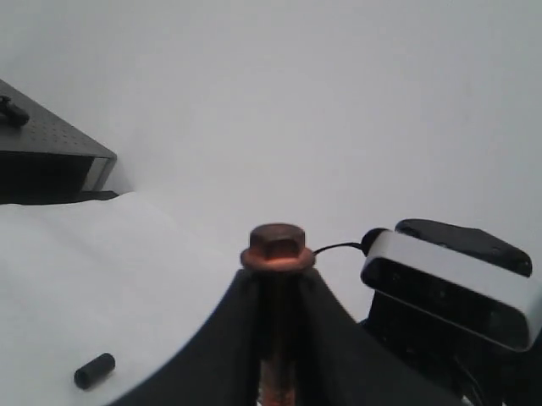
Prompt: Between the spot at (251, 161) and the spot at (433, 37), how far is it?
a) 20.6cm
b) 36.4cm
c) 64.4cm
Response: b) 36.4cm

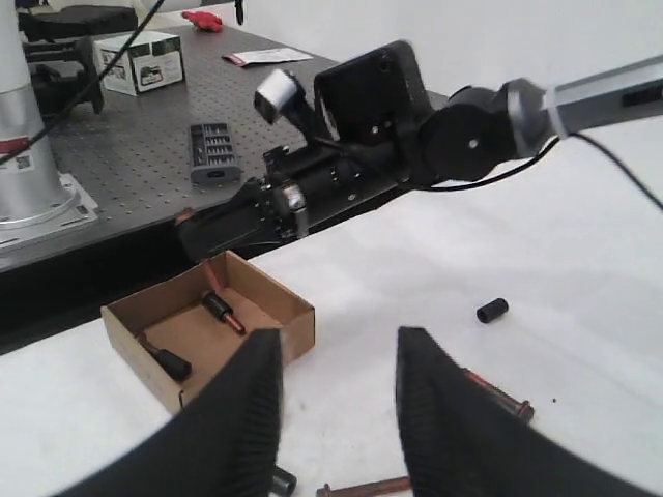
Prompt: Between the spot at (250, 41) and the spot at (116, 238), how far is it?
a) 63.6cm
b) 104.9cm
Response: b) 104.9cm

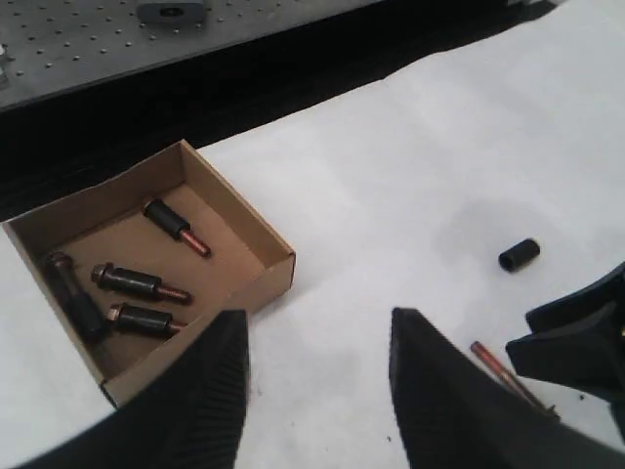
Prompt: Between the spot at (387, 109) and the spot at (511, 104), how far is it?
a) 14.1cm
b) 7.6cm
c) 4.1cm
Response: a) 14.1cm

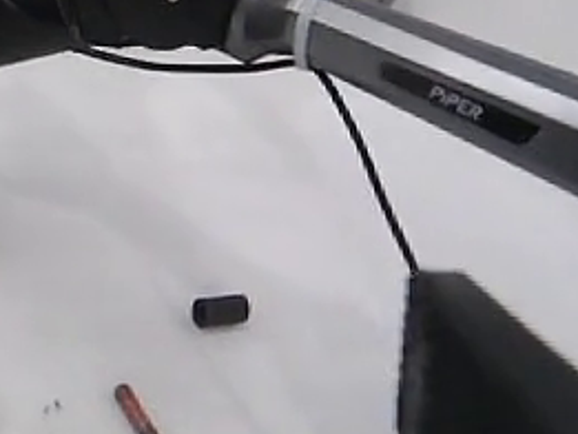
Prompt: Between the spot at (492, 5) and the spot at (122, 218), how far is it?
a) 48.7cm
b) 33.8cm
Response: a) 48.7cm

